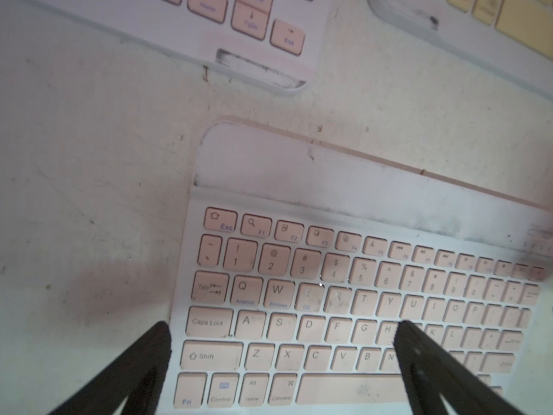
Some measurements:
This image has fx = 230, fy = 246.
Give me the depth of the point at x=97, y=33. No need to be exact. 0.09 m
Give me the depth of the point at x=480, y=388. No need to be exact. 0.06 m
Give me the depth of the point at x=274, y=155. No need to be exact. 0.11 m
